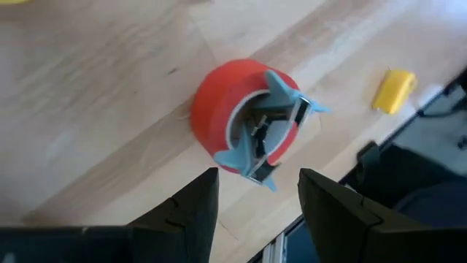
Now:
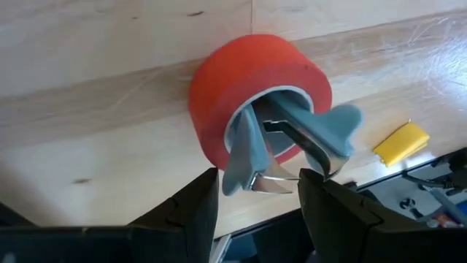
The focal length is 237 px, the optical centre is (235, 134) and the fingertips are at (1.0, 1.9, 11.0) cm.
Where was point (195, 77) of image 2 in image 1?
[192, 112]
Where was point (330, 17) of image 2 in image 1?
[270, 26]
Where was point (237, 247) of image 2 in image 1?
[296, 245]
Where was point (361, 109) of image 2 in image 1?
[338, 79]
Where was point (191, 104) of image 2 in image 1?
[197, 132]
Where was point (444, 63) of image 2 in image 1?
[390, 10]
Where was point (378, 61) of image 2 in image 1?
[328, 36]
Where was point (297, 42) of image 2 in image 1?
[254, 55]
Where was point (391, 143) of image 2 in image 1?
[385, 94]
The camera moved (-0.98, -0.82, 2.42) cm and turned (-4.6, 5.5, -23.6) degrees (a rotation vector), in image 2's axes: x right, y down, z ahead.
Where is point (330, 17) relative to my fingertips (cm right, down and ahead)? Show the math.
In image 1: (270, 26)
Lens distortion: small
With the camera's turn undone = (270, 26) rotated by (4.6, -5.5, 23.6) degrees = (293, 24)
Disparity in x = 293 - 330 = -37 px
Pixels from centre = 293 - 235 = 58 px
Depth = (focal length · move right - pixels from centre · move ahead) / disparity = (237 · (-0.98) - 58 · 2.42) / (-37) = (-232.26 - 140.36) / (-37) = -372.62 / (-37) = 10.1 cm
Right of the camera = (x - centre x) · depth / focal length = (330 - 235) · 10.1 / 237 = 4.0 cm
Down from the camera = (y - centre y) · depth / focal length = (17 - 134) · 10.1 / 237 = -5.0 cm
From the fingertips = (right, down, depth) - fingertips = (4.0, -5.0, 10.1) - (1.0, 1.9, 11.0) = (3.0, -6.9, -0.9) cm
Is that point where the fingertips would close? no
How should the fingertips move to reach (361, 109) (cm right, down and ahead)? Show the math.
In image 1: (338, 79)
Lens distortion: small
With the camera's turn undone = (338, 79) rotated by (4.6, -5.5, 23.6) degrees = (330, 102)
Disparity in x = 330 - 361 = -31 px
Pixels from centre = 330 - 235 = 95 px
Depth = (focal length · move right - pixels from centre · move ahead) / disparity = (237 · (-0.98) - 95 · 2.42) / (-31) = (-232.26 - 229.9) / (-31) = -462.16 / (-31) = 14.9 cm
Right of the camera = (x - centre x) · depth / focal length = (361 - 235) · 14.9 / 237 = 7.9 cm
Down from the camera = (y - centre y) · depth / focal length = (109 - 134) · 14.9 / 237 = -1.6 cm
From the fingertips = (right, down, depth) - fingertips = (7.9, -1.6, 14.9) - (1.0, 1.9, 11.0) = (6.9, -3.5, 3.9) cm
Is that point where the fingertips would close? no
